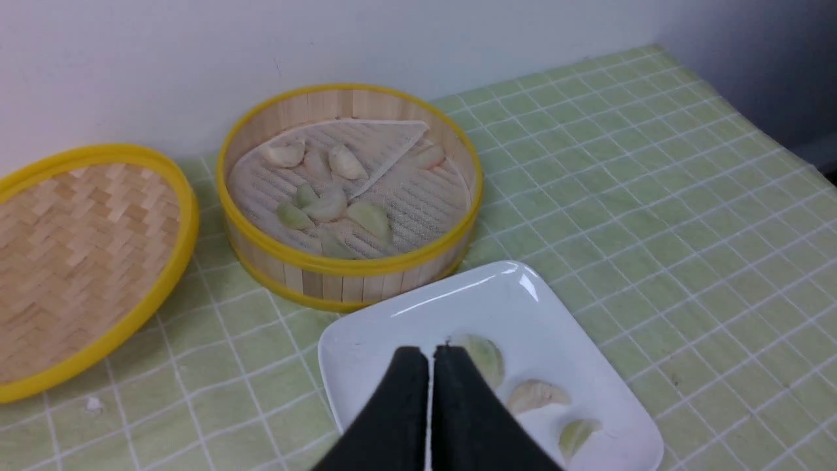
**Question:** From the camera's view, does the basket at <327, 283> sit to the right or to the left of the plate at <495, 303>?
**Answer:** left

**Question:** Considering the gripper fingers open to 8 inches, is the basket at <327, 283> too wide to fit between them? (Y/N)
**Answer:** Y

